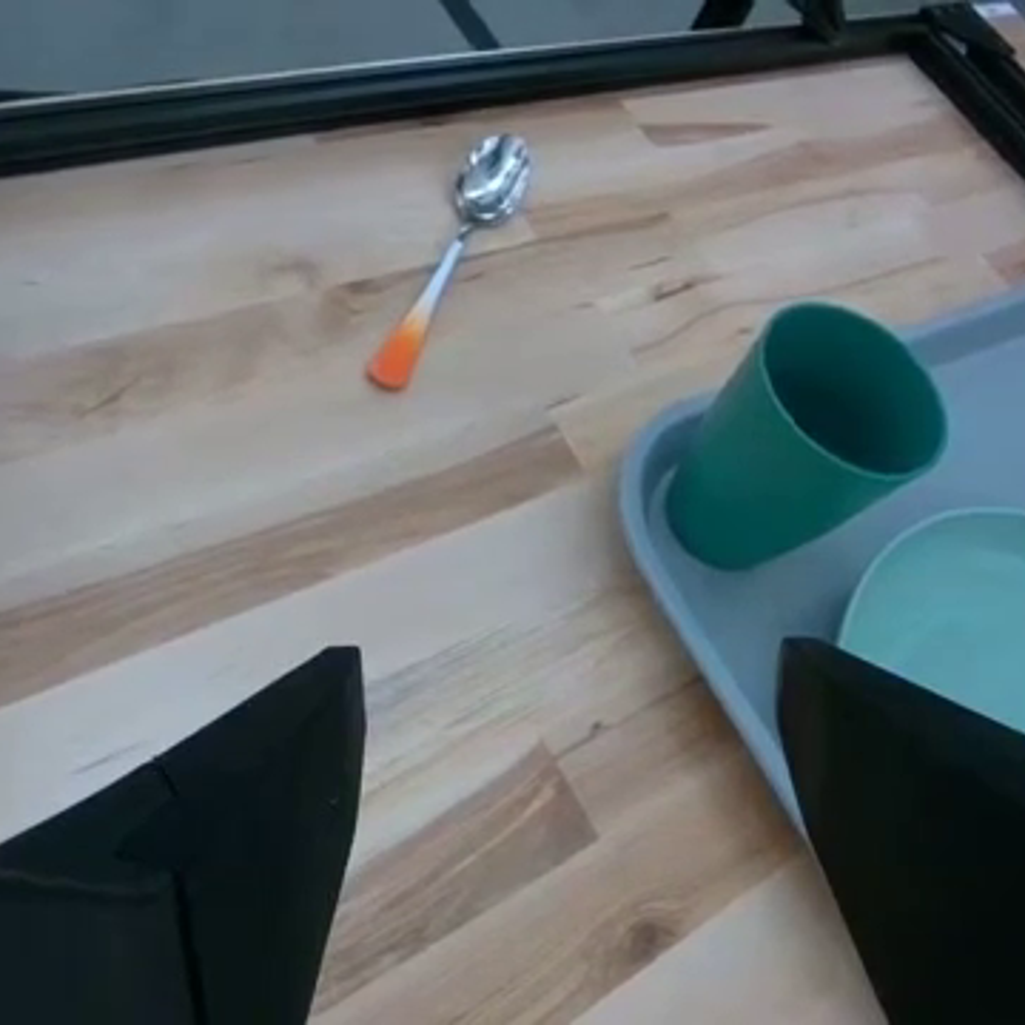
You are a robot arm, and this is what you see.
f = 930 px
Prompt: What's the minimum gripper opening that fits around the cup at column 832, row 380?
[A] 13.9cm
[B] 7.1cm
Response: [B]

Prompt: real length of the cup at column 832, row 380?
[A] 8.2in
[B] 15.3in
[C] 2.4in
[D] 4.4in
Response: [D]

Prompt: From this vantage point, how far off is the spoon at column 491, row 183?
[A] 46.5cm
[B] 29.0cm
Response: [A]

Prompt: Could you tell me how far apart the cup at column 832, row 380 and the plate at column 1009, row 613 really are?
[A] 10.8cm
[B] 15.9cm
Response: [B]

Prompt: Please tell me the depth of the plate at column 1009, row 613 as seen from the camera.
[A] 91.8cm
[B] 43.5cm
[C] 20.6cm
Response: [B]

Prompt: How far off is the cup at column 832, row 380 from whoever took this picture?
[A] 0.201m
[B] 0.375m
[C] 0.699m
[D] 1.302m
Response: [B]

